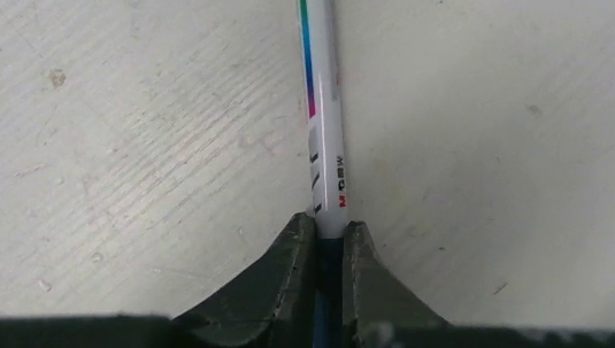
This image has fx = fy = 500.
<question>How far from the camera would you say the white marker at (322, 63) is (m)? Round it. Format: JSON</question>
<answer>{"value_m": 0.15}</answer>
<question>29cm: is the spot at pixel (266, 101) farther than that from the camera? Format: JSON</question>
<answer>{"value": false}</answer>
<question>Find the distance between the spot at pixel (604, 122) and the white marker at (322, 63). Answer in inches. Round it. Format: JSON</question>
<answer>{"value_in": 4}</answer>
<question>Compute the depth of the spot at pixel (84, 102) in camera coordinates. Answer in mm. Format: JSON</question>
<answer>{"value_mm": 153}</answer>
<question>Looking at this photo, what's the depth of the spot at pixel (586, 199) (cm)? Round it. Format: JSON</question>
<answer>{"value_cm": 15}</answer>
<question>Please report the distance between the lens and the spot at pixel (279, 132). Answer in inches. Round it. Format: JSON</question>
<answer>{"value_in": 6}</answer>
